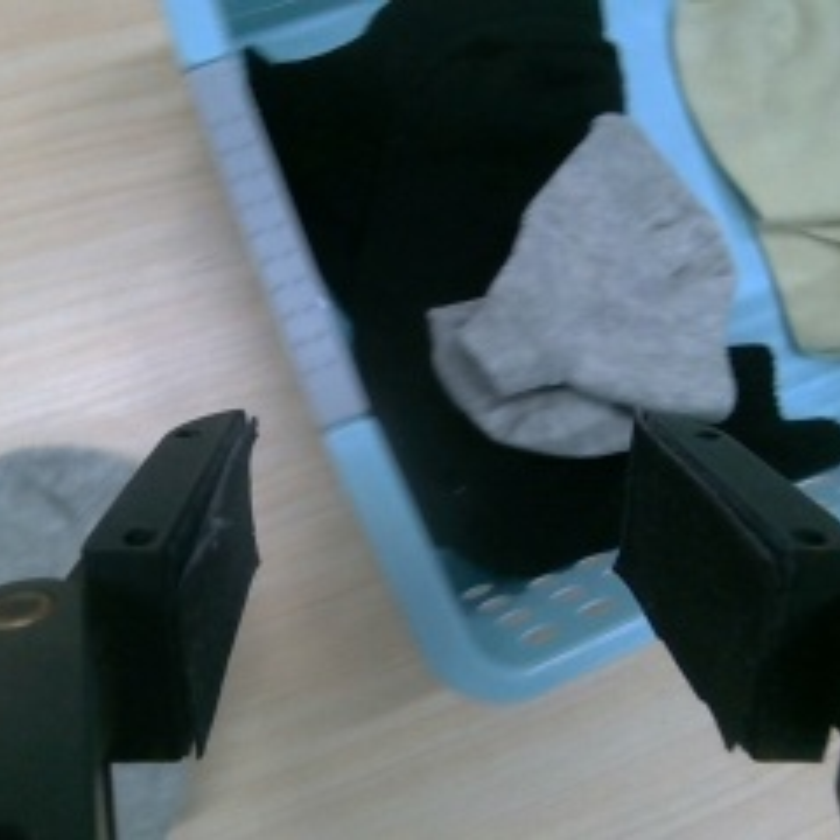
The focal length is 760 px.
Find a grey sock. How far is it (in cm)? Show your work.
Location: (596, 323)
Endpoints: (517, 241), (724, 415)
Size in the image = sqrt((724 - 517)^2 + (415 - 241)^2) = 270 px
Real size ≈ 7.7 cm
Distance = focal length * real size / size in the image = 760 * 7.7 / 270 = 21.7 cm
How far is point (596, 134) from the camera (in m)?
0.22
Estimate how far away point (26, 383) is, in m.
0.22
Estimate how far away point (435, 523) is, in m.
0.20
